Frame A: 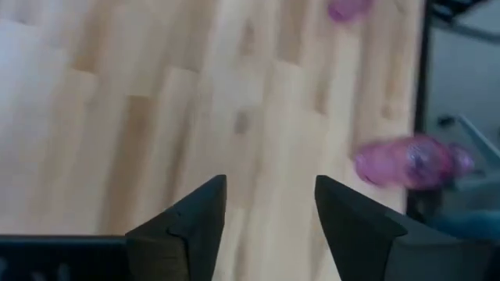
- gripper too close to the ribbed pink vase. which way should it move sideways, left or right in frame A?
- left
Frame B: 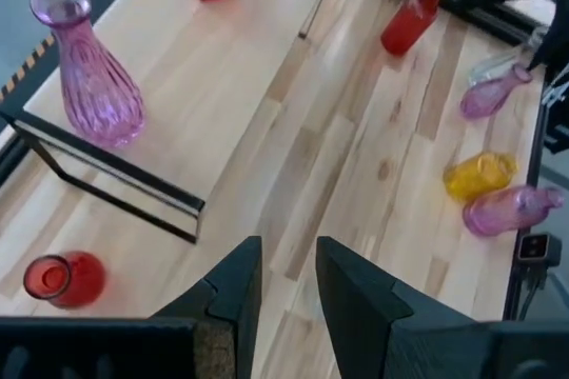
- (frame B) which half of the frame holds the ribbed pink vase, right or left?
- left
